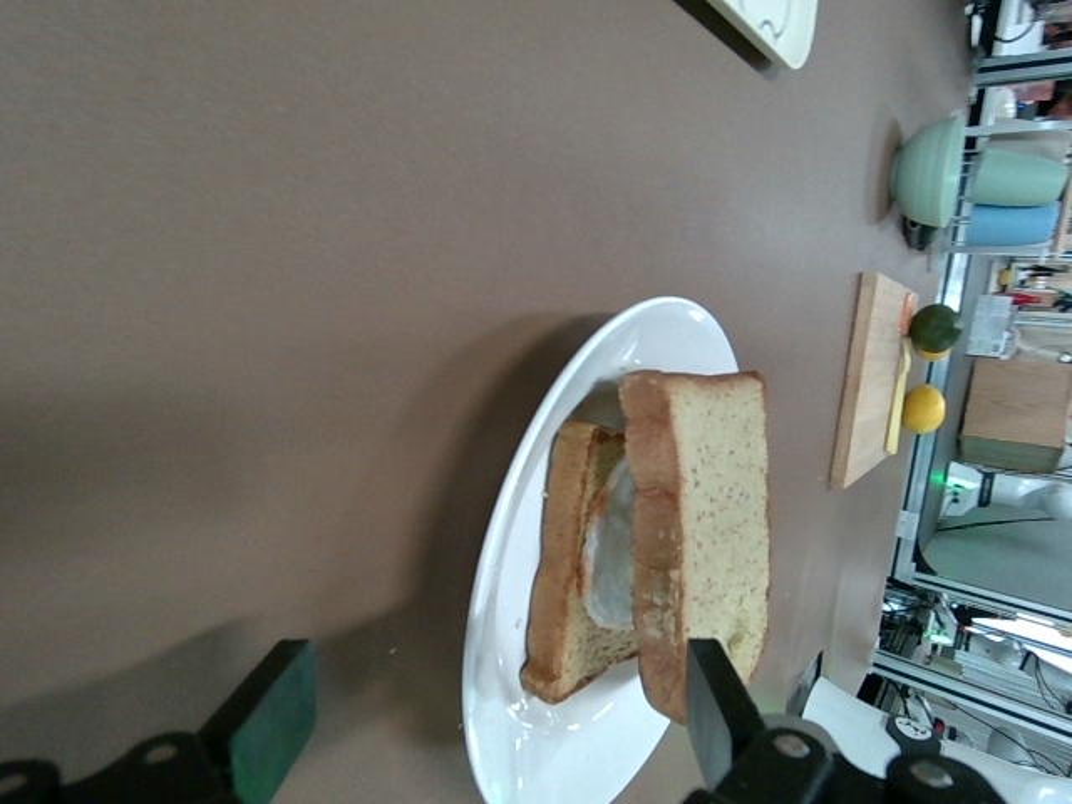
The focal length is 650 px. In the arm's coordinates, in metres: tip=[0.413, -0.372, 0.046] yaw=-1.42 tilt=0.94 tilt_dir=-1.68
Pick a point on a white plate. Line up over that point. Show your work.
White plate: at (578, 749)
Going straight down, the gripper lands at: (368, 588)
Offset right in the picture ~ 0.084 m
Offset up in the picture ~ -0.118 m
Picture right, in the arm's axes = (cos(yaw), sin(yaw)) = (cos(-1.42), sin(-1.42)) = (0.150, -0.989)
Picture up, in the arm's axes = (-sin(yaw), cos(yaw)) = (0.989, 0.150)
Move = offset right * picture right + offset up * picture up = 0.084 * (0.150, -0.989) + (-0.118) * (0.989, 0.150) = (-0.104, -0.101) m
Target = tip + move = (0.413, -0.372) + (-0.104, -0.101) = (0.309, -0.473) m
Length of the move = sqrt((-0.104)**2 + (-0.101)**2) = 0.145 m
Lined up to begin with (within 0.02 m)? 0.145 >= 0.02, so no
